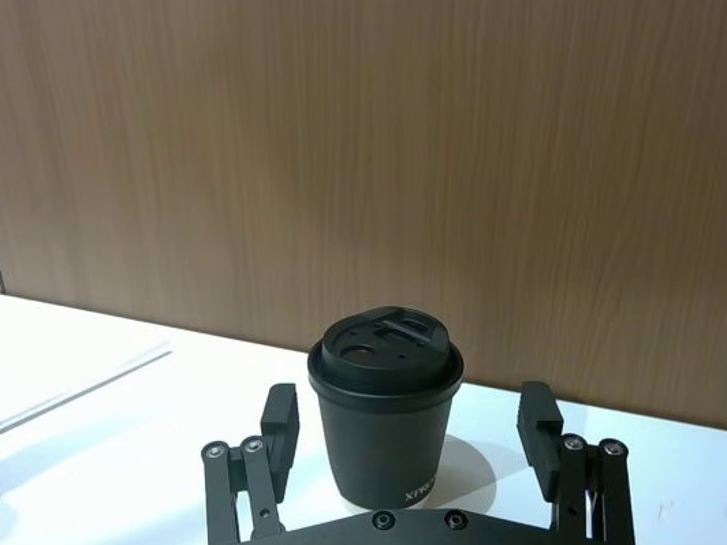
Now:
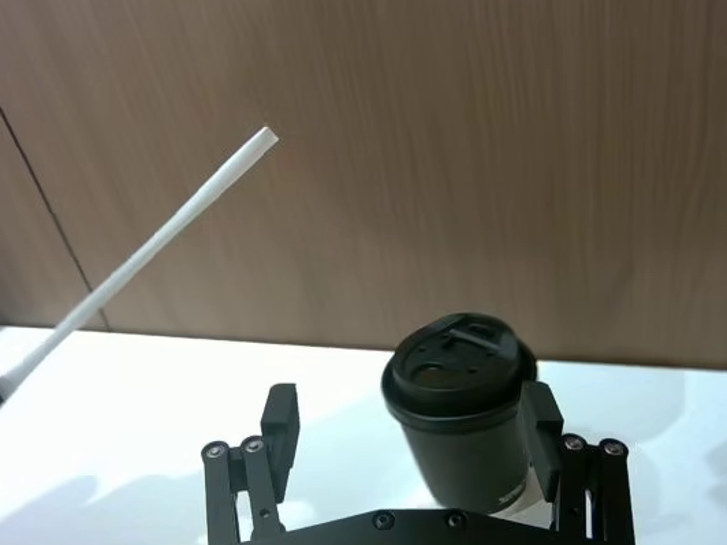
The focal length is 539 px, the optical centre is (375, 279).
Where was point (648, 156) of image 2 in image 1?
[585, 193]
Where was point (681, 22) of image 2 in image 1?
[630, 77]
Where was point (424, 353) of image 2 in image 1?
[355, 336]
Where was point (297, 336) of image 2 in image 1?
[214, 325]
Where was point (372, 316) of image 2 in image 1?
[298, 313]
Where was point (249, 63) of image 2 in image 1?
[223, 35]
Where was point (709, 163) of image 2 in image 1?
[636, 208]
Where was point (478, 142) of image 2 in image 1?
[434, 154]
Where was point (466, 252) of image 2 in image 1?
[404, 260]
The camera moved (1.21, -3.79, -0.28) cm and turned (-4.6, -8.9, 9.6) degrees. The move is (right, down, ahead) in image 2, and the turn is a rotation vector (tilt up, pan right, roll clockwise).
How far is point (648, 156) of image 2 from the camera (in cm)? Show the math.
Match in image 1: (585, 193)
Lens distortion: small
Without the rotation = (585, 193) rotated by (4.6, 8.9, -9.6) degrees = (670, 95)
Parallax in y = 95 - 156 = -61 px
Pixels from centre = 95 - 279 = -184 px
Depth = (focal length * move down - pixels from centre * move ahead) / parallax = (539 * (-3.79) - (-184) * (-0.28)) / (-61) = (-2042.81 - 51.52) / (-61) = -2094.33 / (-61) = 34.3 cm
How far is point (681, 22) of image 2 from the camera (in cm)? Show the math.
Match in image 1: (630, 77)
Lens distortion: small
Without the rotation = (630, 77) rotated by (4.6, 8.9, -9.6) degrees = (706, -48)
Parallax in y = -48 - 22 = -70 px
Pixels from centre = -48 - 279 = -327 px
Depth = (focal length * move down - pixels from centre * move ahead) / parallax = (539 * (-3.79) - (-327) * (-0.28)) / (-70) = (-2042.81 - 91.56) / (-70) = -2134.37 / (-70) = 30.5 cm
